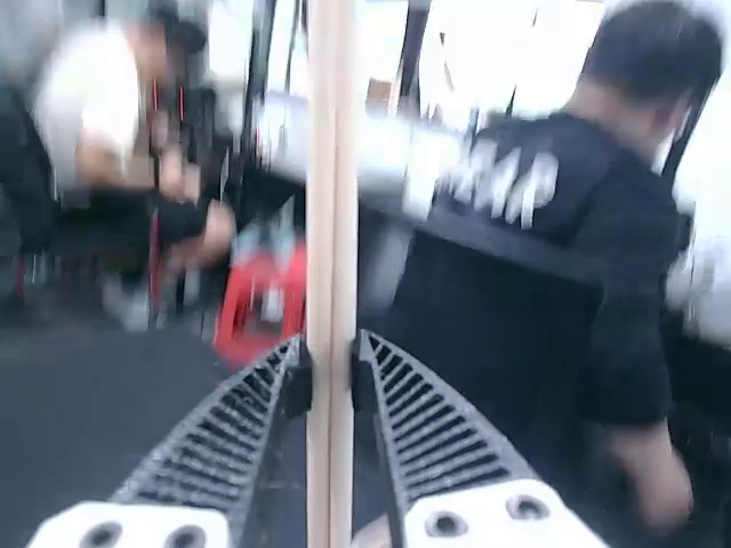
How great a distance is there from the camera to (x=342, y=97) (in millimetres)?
122

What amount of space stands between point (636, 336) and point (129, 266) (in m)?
1.238

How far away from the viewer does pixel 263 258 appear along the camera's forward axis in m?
1.427

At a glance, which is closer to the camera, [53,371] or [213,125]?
[53,371]

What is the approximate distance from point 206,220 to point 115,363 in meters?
0.935

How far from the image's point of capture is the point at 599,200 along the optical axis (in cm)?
65.7

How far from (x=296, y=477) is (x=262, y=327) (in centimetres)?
102.5

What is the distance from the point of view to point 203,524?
0.072 m

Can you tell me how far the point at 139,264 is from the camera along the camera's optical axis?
1412mm

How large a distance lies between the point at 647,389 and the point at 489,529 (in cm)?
65.1

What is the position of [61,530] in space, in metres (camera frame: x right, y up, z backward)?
(-0.040, -0.035, -0.070)

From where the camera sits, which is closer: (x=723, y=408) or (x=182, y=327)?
(x=182, y=327)

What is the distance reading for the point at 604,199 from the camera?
65.5 centimetres

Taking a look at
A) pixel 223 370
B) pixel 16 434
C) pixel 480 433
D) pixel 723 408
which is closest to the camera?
pixel 480 433

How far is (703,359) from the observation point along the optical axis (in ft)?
3.191

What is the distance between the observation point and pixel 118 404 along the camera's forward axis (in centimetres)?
48.1

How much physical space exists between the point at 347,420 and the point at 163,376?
44.4cm

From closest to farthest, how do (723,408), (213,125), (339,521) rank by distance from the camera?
(339,521) < (723,408) < (213,125)

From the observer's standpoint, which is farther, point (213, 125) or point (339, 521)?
point (213, 125)

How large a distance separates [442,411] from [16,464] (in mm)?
427

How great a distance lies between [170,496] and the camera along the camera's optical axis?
3.17 inches

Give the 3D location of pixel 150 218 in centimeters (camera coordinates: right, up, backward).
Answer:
(-55.5, 12.9, -138.4)

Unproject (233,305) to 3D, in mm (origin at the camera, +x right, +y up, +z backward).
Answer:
(-342, -105, -1416)
